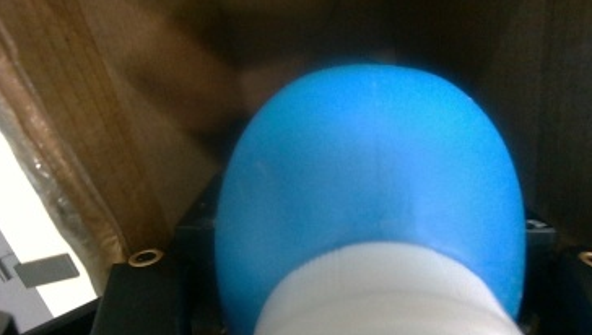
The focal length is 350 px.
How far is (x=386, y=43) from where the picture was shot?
0.20 metres

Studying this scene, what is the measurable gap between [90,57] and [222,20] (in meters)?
0.13

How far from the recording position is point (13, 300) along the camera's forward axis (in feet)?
1.01

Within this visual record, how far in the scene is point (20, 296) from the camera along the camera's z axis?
30.5 centimetres

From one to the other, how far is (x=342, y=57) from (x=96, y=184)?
0.17 meters

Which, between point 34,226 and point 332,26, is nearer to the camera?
point 332,26

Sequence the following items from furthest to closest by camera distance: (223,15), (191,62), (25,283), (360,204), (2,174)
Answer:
1. (25,283)
2. (2,174)
3. (223,15)
4. (191,62)
5. (360,204)

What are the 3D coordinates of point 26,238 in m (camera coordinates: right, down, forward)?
(-0.200, 0.053, 0.269)

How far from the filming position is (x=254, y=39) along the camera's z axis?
0.20 m

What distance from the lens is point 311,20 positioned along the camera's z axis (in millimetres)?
196

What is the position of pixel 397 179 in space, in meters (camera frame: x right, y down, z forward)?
(0.019, 0.002, 0.066)

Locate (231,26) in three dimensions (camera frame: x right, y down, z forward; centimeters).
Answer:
(-3.5, -7.7, 19.7)

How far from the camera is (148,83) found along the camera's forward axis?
0.303ft

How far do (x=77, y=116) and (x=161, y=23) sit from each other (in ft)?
0.19

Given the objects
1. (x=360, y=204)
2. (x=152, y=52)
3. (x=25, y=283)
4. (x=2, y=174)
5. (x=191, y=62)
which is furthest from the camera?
(x=25, y=283)

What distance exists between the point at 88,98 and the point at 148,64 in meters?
0.03

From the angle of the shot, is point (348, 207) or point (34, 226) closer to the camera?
point (348, 207)

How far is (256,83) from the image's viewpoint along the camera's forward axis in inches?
8.14

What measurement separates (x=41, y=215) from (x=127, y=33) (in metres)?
0.24

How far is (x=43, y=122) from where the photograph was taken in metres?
0.06

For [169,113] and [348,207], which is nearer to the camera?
[348,207]

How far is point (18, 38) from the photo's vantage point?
0.178 feet
